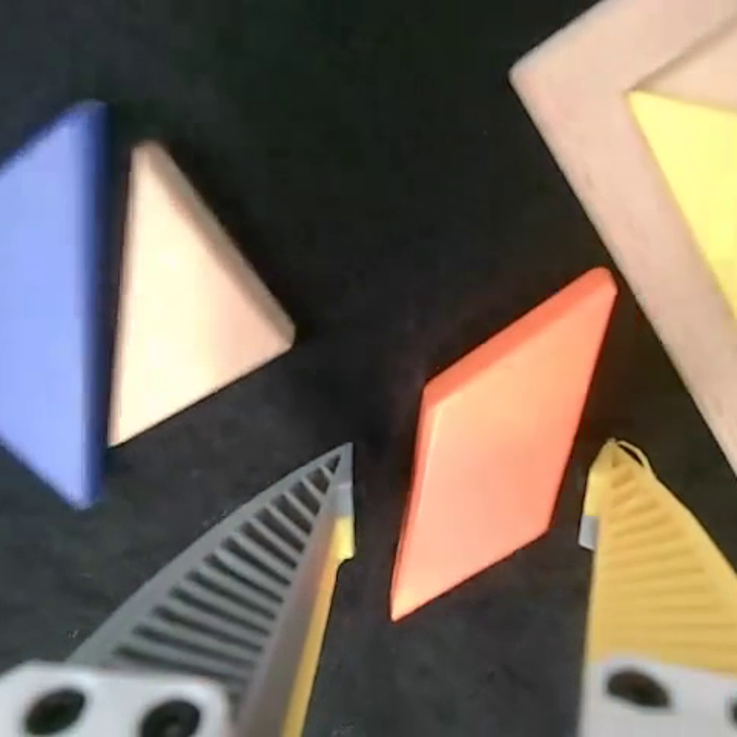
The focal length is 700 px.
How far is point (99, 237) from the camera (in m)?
0.095
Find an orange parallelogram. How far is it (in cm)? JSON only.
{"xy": [499, 438], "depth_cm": 11.0}
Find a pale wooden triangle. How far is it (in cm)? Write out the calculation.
Pixel: (186, 315)
Opposite edges: (119, 292), (279, 305)
Apparent span = √((279 − 119)² + (305 − 292)²) = 161 px
Physical span ≈ 2.2 cm
Distance = focal length × physical span / apparent span = 700 × 2.2 / 161 = 9.6 cm
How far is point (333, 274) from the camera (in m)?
0.103
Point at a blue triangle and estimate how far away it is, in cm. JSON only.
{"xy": [16, 294], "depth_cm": 9.5}
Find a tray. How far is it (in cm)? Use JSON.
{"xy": [660, 261], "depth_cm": 9.9}
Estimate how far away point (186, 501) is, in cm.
12.2
